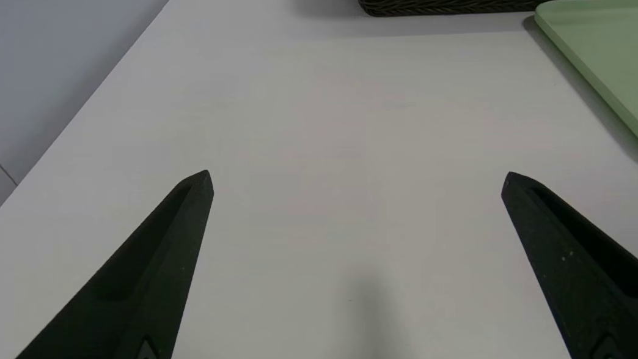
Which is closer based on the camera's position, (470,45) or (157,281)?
(157,281)

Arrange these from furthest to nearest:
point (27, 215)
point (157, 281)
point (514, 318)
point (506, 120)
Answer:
point (506, 120)
point (27, 215)
point (514, 318)
point (157, 281)

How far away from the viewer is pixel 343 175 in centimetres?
26.3

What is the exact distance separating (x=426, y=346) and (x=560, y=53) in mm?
313

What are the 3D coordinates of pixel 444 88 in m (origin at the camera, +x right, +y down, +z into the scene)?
(0.105, -0.076, 0.329)

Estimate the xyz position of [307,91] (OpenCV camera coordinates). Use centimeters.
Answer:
(-0.9, -7.5, 34.2)

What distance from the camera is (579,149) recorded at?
262 millimetres

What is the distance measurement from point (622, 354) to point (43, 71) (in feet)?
1.328

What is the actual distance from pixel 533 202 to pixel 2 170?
0.343 metres

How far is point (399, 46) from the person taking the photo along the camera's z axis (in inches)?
15.29

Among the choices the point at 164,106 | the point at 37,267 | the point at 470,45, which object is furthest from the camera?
the point at 470,45

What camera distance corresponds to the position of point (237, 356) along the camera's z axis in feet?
0.589

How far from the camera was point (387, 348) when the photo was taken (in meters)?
0.177

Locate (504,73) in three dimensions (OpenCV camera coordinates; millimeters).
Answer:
(161, -92, 339)

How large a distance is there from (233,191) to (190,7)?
358 mm

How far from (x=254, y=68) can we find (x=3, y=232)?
23.6 cm

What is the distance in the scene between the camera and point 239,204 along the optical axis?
0.250m

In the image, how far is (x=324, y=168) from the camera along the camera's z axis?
0.269m

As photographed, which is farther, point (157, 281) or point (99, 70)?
point (99, 70)

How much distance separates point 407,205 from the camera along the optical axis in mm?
238

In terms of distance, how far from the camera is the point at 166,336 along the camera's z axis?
8.2 cm

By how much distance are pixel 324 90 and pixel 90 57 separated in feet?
0.782

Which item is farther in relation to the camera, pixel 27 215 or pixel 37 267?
pixel 27 215
